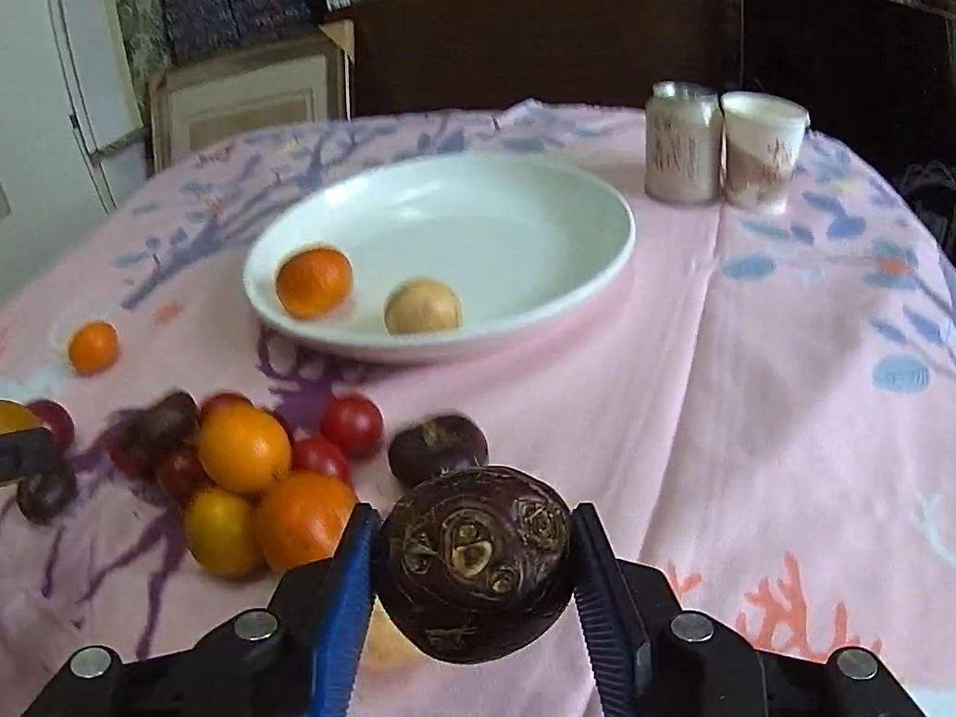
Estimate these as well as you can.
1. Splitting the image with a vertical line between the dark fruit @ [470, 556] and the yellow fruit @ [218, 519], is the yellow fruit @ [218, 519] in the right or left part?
Left
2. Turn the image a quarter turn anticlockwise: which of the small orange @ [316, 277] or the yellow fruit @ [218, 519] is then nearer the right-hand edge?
The yellow fruit
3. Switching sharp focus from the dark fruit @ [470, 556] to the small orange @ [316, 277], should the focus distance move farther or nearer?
Farther
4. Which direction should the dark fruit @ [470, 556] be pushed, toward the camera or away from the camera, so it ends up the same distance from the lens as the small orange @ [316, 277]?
Away from the camera
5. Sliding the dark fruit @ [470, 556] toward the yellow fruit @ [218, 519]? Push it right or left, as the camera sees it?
Left
